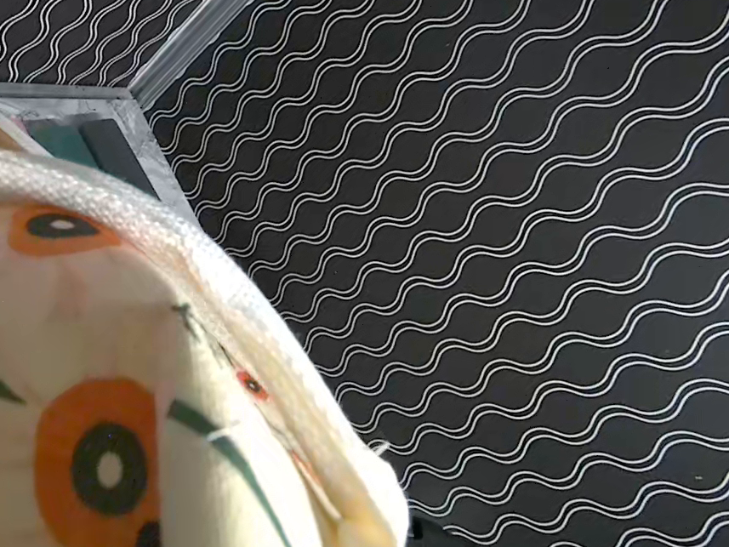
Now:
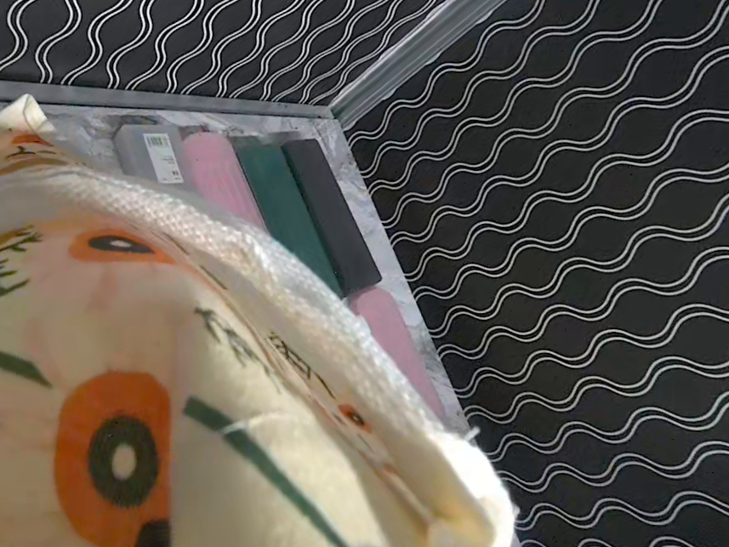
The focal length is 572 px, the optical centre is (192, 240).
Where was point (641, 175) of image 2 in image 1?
[381, 130]
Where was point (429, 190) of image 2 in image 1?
[224, 159]
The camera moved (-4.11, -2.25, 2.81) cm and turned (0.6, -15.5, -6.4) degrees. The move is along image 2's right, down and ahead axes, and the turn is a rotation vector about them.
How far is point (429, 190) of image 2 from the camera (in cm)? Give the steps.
In image 1: (224, 159)
Lens distortion: small
Without the rotation = (224, 159) rotated by (-0.6, 15.5, 6.4) degrees = (394, 174)
Disparity in x = 394 - 429 = -35 px
Pixels from centre = 394 - 192 = 202 px
Depth = (focal length × move right - pixels from centre × move ahead) / disparity = (572 × (-4.11) - 202 × 2.81) / (-35) = (-2350.92 - 567.62) / (-35) = -2918.54 / (-35) = 83.4 cm
